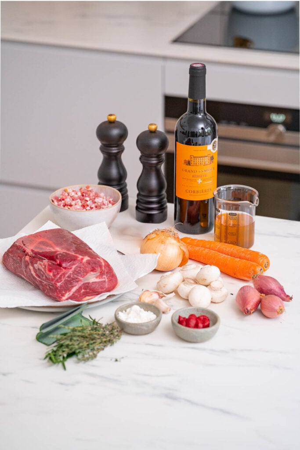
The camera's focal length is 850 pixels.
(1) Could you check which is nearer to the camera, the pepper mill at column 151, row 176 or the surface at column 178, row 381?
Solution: the surface at column 178, row 381
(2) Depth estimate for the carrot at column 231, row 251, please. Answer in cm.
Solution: 141.6 cm
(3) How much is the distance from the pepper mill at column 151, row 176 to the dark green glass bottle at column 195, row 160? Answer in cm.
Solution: 12.4 cm
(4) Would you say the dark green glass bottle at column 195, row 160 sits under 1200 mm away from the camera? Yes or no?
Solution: no
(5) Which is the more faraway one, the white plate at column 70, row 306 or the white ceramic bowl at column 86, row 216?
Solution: the white ceramic bowl
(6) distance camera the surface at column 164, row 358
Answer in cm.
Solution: 119.4 cm
